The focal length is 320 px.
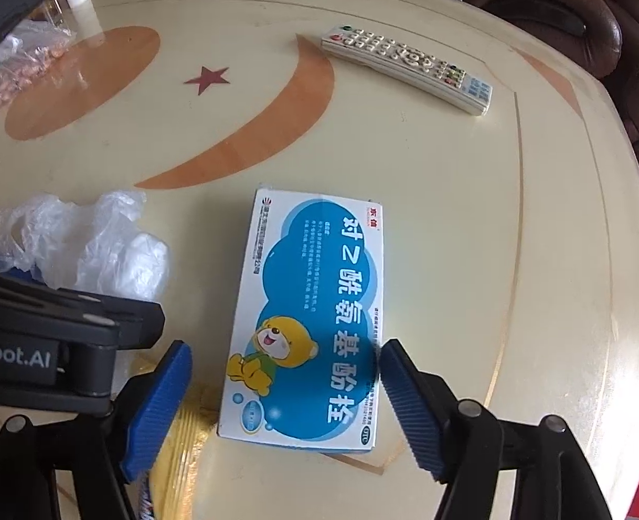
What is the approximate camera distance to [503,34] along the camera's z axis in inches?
11.86

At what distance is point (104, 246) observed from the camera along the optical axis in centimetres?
11.5

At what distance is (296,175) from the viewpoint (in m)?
0.179

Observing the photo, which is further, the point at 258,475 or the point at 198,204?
the point at 198,204

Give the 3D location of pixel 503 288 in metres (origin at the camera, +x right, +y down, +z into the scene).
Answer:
(0.105, 0.015, 0.161)

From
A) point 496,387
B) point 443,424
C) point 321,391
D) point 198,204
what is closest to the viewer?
point 443,424

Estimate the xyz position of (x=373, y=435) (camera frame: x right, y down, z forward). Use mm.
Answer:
(22, 66, 108)

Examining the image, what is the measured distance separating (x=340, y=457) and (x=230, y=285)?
9.6cm

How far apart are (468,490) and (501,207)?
7.00 inches

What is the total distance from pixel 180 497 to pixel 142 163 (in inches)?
7.40

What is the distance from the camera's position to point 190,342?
0.456 feet

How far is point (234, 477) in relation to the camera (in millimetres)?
116

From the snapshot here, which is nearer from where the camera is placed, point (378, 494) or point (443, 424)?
point (443, 424)

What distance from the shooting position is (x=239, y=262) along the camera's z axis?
0.156 meters

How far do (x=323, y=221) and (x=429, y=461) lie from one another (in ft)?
0.340

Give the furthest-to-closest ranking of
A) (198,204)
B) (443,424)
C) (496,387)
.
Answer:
1. (198,204)
2. (496,387)
3. (443,424)

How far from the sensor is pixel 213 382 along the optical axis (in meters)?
0.133

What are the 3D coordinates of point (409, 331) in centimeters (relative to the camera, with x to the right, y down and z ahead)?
(4.4, 3.4, 14.9)

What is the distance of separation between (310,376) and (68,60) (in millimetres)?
425

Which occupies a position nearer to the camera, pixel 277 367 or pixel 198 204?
pixel 277 367

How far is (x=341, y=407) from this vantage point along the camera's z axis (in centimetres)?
11.1

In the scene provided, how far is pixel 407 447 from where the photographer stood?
5.00 inches

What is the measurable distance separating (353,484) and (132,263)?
13.8cm
